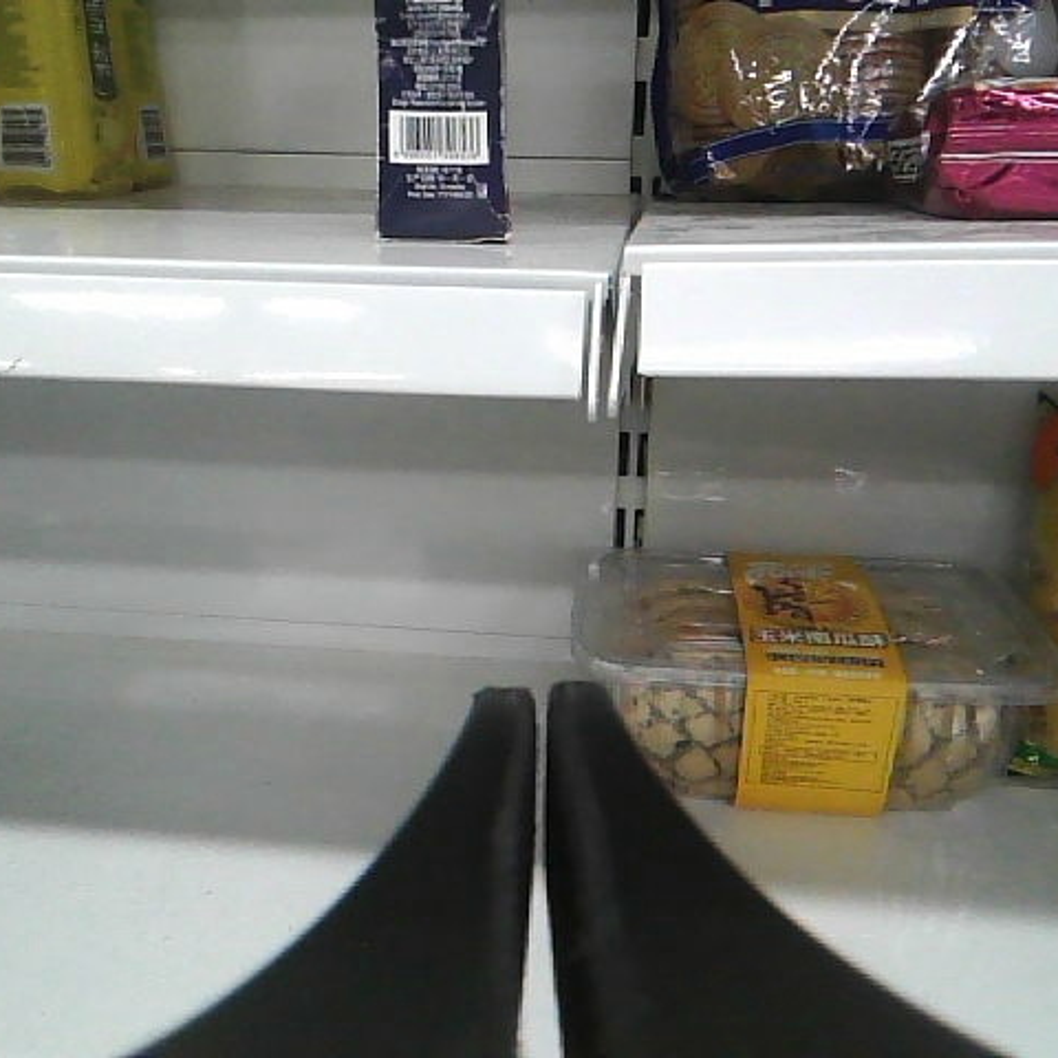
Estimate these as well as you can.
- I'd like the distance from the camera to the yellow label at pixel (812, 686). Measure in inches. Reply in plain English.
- The distance between the lens and the yellow label at pixel (812, 686) is 20.2 inches.
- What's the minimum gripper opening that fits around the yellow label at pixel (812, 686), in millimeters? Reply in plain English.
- The true width of the yellow label at pixel (812, 686) is 74 millimeters.
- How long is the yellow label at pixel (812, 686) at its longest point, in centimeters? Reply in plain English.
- Judging from the image, the yellow label at pixel (812, 686) is about 14.3 centimeters long.
